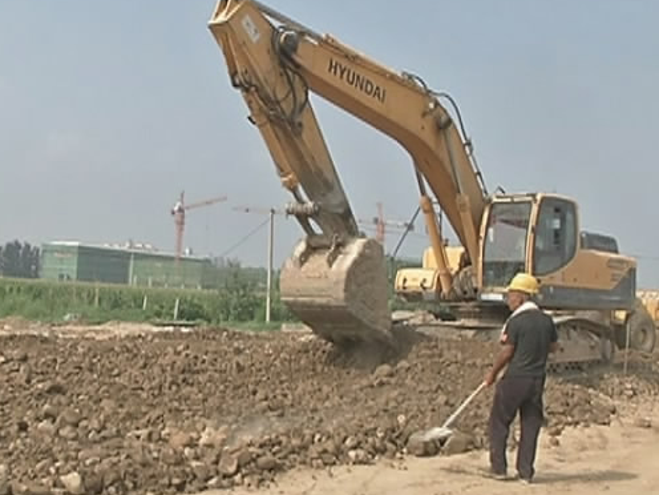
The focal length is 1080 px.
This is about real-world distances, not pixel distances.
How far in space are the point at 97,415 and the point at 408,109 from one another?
6130 millimetres

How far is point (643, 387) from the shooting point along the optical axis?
587 inches

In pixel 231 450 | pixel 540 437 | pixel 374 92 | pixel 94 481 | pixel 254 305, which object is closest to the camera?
pixel 94 481

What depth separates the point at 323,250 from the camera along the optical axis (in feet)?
39.4

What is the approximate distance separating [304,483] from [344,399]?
334cm

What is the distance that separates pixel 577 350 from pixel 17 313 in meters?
21.7

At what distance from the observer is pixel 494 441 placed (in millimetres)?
8508

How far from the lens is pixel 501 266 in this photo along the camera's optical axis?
14.5 metres

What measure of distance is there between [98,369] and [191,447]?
398cm

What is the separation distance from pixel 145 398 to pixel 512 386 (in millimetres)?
3886

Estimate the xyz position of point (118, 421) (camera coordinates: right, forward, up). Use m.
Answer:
(-1.84, 9.37, -1.52)

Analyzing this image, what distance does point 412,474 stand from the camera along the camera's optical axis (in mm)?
8428

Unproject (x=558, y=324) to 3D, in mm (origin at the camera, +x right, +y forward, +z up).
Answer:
(3020, 14452, -1008)

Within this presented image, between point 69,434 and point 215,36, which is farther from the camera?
point 215,36

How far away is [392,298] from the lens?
1455 cm

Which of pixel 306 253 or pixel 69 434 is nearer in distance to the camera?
pixel 69 434

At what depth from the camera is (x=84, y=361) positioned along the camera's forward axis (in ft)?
41.1

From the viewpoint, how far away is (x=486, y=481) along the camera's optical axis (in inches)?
329

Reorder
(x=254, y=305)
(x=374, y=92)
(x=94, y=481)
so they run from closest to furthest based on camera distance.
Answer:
(x=94, y=481) → (x=374, y=92) → (x=254, y=305)

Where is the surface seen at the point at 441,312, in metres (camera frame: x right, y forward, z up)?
(1.55, 15.06, -0.89)

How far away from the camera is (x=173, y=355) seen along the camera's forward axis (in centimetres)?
1296

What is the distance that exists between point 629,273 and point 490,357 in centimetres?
471

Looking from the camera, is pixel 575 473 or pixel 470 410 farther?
pixel 470 410
